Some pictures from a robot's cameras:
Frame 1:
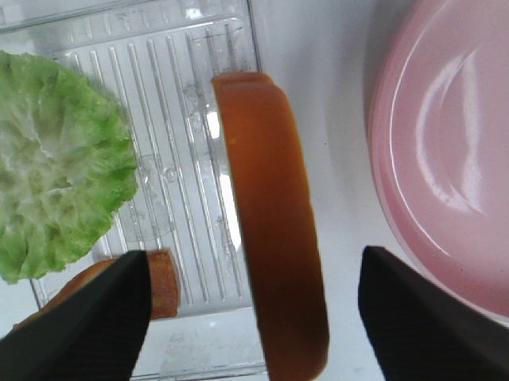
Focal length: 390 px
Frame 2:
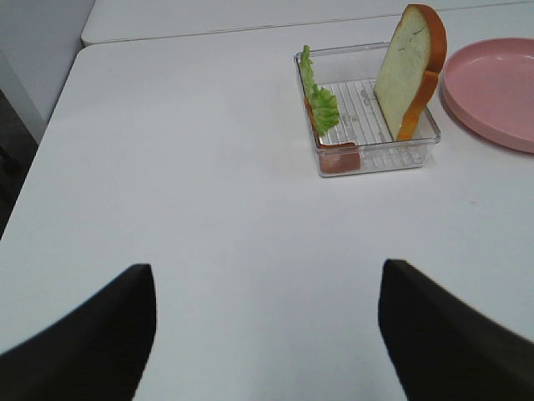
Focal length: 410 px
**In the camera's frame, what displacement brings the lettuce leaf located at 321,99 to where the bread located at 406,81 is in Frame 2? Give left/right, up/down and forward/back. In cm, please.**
right 9.1; up 1.4; back 2.8

